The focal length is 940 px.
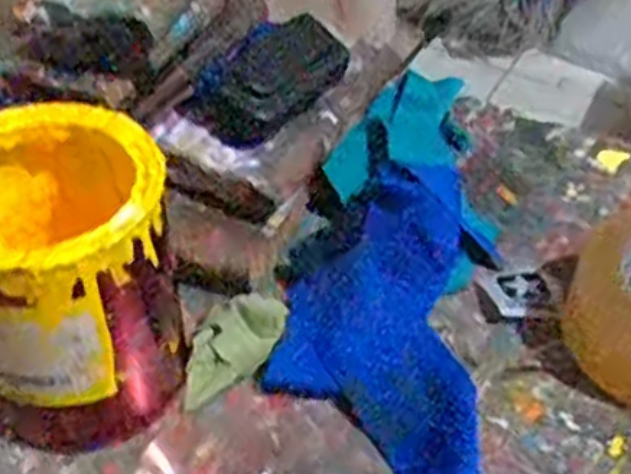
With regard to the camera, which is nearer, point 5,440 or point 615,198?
point 5,440

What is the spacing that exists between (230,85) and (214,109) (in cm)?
1.7

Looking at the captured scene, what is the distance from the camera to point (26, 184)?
47.6 cm

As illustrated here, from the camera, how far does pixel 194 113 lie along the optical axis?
1.895ft

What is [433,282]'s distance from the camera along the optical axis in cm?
53.9

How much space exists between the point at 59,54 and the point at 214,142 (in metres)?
0.11

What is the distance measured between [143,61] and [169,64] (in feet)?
0.05

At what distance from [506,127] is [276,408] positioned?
0.922 feet

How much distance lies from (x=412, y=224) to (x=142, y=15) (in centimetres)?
19.7

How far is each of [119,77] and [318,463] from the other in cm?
26.2

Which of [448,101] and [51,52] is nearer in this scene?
[51,52]

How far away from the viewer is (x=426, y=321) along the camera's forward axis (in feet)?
1.70

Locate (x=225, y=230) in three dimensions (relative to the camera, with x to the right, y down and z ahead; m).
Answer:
(-0.051, -0.004, 0.537)

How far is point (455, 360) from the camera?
19.60 inches

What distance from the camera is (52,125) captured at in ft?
1.47

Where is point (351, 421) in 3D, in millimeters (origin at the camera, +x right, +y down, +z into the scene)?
(18, 94, 477)

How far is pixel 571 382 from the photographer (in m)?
0.50

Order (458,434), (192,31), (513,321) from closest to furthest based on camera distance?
(458,434) < (513,321) < (192,31)

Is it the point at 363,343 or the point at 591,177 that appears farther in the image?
the point at 591,177

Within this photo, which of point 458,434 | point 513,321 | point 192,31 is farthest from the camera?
point 192,31

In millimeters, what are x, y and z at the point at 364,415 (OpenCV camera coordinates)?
(25, 92, 479)

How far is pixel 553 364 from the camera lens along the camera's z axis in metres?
0.50

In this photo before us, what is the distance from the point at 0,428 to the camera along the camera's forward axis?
18.80 inches
